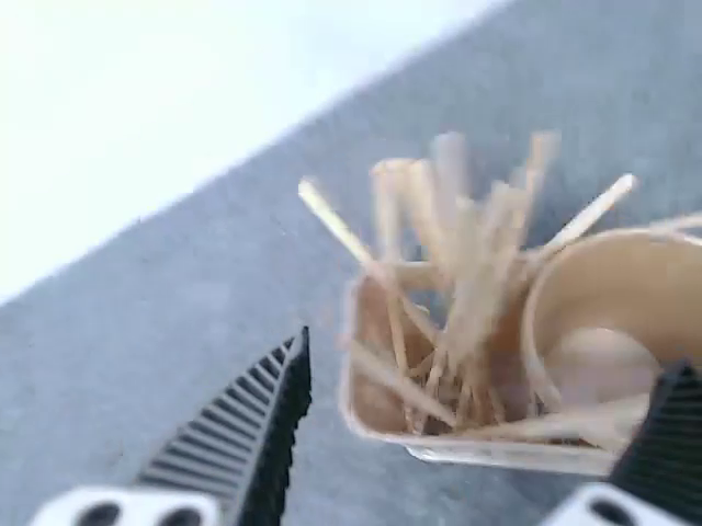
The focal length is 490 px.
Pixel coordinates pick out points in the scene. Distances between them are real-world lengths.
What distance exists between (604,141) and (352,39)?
213mm

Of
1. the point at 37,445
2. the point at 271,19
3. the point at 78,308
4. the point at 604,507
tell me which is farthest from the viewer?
the point at 78,308

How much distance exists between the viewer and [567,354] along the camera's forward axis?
32.1 centimetres

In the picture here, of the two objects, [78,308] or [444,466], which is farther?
[78,308]

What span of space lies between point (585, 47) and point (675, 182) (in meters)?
0.141

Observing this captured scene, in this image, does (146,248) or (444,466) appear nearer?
(444,466)

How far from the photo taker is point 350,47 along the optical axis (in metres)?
0.406

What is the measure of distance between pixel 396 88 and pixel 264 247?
0.611 feet

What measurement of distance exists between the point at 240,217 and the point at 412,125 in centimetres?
17.1

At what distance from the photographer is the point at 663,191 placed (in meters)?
0.358

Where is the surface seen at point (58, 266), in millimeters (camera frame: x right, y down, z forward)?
(-267, 4, 457)

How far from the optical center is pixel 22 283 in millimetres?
453

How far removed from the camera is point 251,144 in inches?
17.38

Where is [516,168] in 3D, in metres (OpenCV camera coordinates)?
(0.132, -0.075, 0.392)

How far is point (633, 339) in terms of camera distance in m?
0.312

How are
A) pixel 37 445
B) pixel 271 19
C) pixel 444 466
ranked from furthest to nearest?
pixel 37 445 > pixel 271 19 > pixel 444 466

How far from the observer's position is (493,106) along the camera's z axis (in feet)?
1.372

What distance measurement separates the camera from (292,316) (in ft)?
1.279

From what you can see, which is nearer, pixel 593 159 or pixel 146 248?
pixel 593 159

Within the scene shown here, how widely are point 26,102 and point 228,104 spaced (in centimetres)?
13.8

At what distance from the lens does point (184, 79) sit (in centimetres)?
36.4

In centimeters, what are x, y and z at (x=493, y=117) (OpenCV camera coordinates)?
(12.0, -12.1, 41.4)

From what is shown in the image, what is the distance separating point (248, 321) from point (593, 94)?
1.089 feet
